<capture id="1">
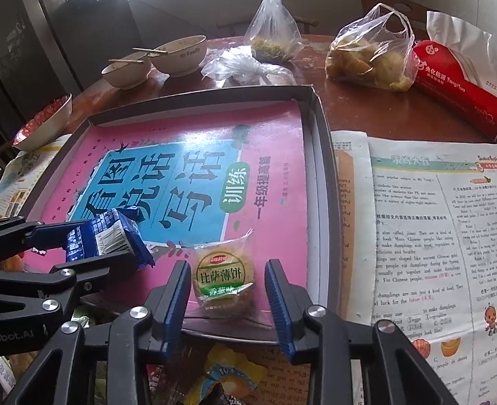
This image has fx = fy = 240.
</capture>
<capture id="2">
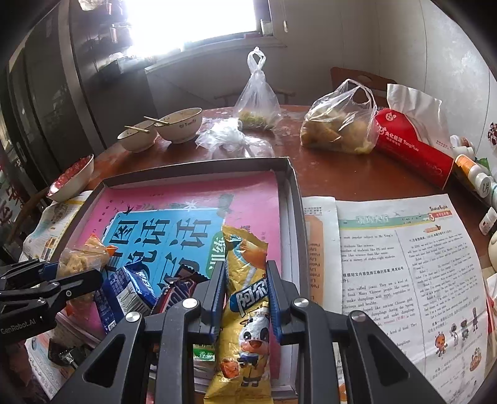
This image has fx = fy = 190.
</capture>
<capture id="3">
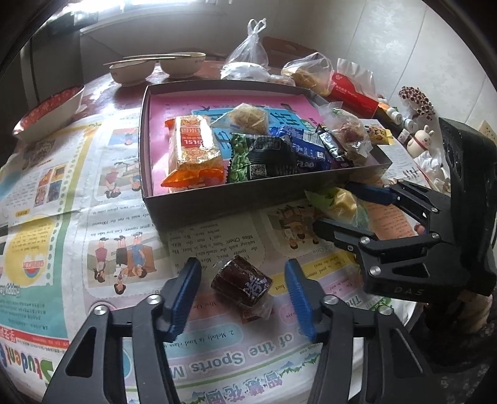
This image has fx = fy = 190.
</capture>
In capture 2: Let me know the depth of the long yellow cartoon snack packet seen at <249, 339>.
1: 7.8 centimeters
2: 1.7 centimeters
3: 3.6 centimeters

1

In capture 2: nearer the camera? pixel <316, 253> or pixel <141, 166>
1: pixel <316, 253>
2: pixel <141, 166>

1

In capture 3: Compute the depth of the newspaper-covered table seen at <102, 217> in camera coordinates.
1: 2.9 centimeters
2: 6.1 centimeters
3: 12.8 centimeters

3

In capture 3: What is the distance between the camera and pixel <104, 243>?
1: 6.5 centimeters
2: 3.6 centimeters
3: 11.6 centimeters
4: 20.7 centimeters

3

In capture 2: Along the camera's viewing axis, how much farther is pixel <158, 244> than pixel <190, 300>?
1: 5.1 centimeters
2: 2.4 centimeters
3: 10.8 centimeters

3

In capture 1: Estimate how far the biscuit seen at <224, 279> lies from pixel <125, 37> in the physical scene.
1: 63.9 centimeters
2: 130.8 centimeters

2

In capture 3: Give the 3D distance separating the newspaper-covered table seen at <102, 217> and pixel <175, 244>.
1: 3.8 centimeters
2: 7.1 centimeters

2

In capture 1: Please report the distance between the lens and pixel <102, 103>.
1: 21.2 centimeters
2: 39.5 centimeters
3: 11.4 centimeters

2

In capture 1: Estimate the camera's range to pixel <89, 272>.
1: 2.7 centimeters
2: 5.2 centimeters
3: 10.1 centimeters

3

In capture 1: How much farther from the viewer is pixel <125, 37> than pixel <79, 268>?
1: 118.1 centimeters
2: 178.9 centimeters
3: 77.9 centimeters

3

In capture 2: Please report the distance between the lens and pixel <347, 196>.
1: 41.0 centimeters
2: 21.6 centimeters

2

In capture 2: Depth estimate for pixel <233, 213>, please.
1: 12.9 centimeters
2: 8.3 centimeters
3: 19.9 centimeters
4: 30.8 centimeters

3

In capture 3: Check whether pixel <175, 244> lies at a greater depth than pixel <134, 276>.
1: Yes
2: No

1

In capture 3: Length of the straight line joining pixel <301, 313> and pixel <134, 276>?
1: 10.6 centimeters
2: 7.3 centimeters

1

